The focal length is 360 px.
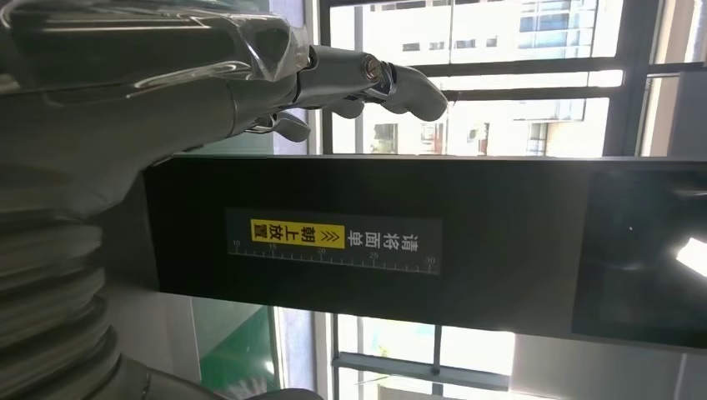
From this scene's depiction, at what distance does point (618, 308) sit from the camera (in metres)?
0.209

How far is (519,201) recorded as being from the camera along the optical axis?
0.211 metres

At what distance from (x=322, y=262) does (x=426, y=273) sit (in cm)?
7.2

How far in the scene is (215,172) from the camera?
0.262 metres

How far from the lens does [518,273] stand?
218 millimetres

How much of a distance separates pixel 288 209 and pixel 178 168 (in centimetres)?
9.4

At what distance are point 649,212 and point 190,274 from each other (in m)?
0.311

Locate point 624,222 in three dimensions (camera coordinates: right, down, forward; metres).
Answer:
(0.151, 0.014, 0.199)

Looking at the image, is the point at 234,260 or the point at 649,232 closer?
the point at 649,232

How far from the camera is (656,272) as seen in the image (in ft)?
0.655

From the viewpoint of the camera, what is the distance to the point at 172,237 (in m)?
0.284

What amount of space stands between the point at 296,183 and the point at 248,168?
38mm

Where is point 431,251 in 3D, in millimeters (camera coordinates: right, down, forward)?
(49, 35, 230)

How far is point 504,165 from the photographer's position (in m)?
0.209

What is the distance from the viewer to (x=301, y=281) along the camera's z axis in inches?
10.22

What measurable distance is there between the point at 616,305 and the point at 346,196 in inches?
6.84

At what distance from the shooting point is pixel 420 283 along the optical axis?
0.236 meters

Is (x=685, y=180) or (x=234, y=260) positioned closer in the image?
(x=685, y=180)

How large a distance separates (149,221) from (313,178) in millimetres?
148

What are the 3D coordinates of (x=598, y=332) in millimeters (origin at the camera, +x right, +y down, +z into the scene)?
(147, 82, 214)
